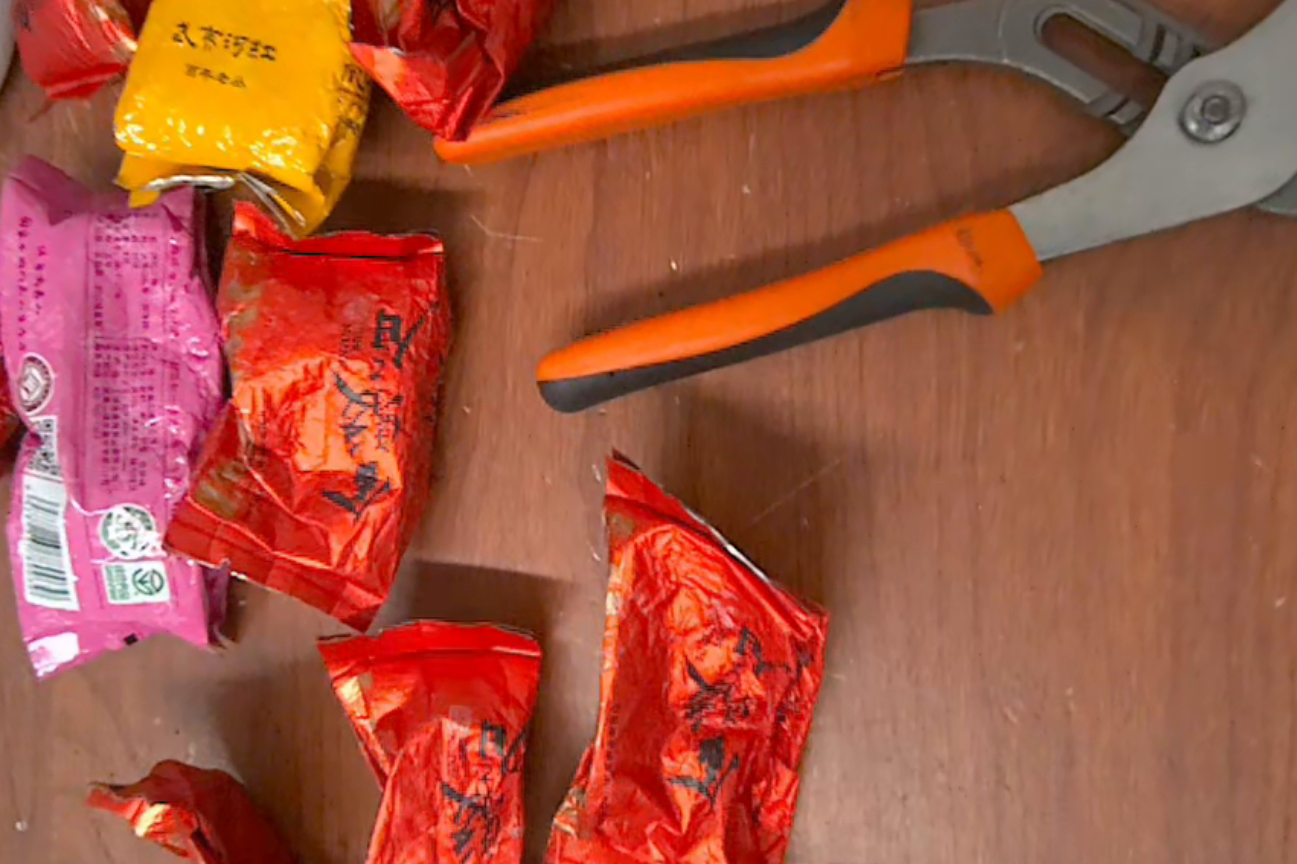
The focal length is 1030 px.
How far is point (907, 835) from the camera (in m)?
0.227
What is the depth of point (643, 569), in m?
0.212
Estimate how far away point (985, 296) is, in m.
0.203
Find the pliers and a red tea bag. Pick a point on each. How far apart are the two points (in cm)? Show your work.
Pliers: at (1277, 124), depth ≈ 18.9 cm
Red tea bag: at (678, 809), depth ≈ 22.9 cm
Difference across the image ≈ 17.2 cm
Depth difference = 22.9 - 18.9 = 4.0 cm
Straight-line distance = sqrt(difference across the image^2 + depth difference^2) = sqrt(17.2^2 + 4.0^2) = 17.7 cm
